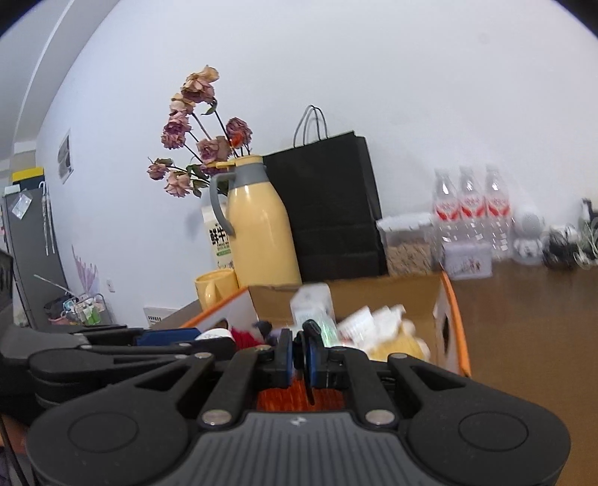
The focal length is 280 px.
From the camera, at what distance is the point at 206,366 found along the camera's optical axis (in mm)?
81

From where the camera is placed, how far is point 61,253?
72.92 inches

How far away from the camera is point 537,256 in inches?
18.55

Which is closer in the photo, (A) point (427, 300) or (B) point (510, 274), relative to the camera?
(A) point (427, 300)

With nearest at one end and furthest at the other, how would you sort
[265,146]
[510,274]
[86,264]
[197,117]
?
[510,274] → [265,146] → [197,117] → [86,264]

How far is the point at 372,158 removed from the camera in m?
0.64

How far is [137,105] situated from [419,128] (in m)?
1.18

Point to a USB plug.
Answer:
(312,331)

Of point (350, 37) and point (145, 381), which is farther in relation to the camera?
point (350, 37)

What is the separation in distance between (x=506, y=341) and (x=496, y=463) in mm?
333

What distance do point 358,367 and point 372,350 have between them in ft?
0.59

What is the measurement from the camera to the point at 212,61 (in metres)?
0.73

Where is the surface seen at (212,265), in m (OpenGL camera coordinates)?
(-0.320, 0.015, -0.992)

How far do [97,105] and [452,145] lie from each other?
5.856ft

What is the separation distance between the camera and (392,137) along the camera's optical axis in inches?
23.70

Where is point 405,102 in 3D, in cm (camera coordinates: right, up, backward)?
(25.8, 40.9, -55.5)

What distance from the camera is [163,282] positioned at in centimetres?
117.5

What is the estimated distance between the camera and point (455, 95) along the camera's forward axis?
0.49 meters
